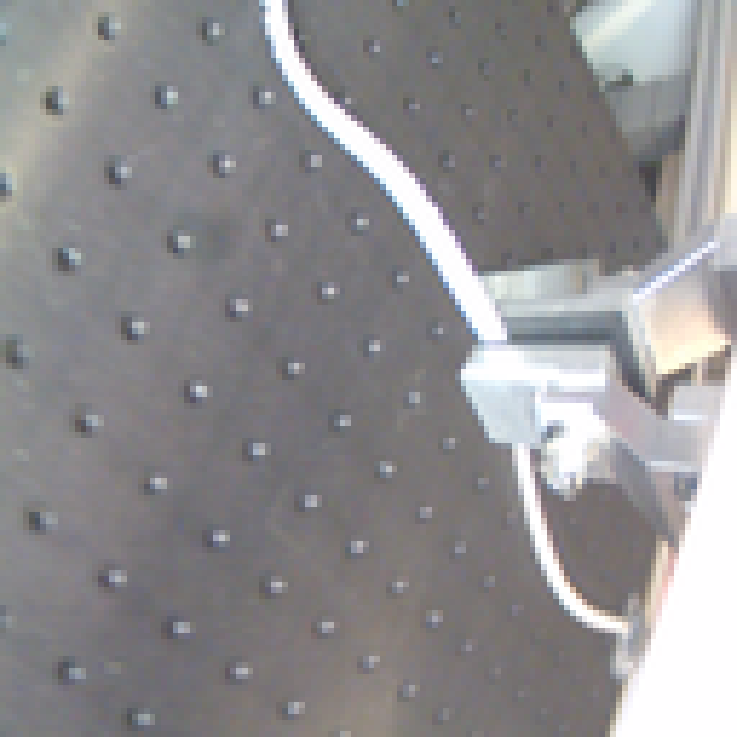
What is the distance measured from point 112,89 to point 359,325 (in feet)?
0.343

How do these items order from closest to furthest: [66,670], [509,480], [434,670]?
1. [66,670]
2. [434,670]
3. [509,480]

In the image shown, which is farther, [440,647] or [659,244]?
[659,244]

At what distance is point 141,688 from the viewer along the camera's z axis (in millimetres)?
167

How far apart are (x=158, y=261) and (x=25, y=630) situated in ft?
0.290

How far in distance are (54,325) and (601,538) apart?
289mm

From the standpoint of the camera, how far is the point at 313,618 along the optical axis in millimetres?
206

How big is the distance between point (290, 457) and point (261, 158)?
0.246 feet

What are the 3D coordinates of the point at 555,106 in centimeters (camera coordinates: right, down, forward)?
(10.1, -10.6, 30.4)

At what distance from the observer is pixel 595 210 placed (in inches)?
12.87

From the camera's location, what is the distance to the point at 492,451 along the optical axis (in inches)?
10.43

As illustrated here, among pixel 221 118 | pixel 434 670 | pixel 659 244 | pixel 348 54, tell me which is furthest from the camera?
pixel 659 244

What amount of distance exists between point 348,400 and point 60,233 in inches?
4.17

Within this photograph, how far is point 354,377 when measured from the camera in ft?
0.715

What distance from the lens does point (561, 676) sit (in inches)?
11.84

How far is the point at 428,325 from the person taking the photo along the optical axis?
0.242m

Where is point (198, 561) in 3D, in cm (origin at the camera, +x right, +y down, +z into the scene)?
(-5.1, 4.3, 18.0)

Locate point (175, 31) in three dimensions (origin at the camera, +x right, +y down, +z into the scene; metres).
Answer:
(-0.060, -0.081, 0.176)

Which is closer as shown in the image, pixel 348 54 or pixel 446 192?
pixel 348 54

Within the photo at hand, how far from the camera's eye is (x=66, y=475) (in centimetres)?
15.6

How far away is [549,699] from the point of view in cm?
29.5

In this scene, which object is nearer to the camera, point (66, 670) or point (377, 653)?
point (66, 670)

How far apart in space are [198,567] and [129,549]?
0.075ft
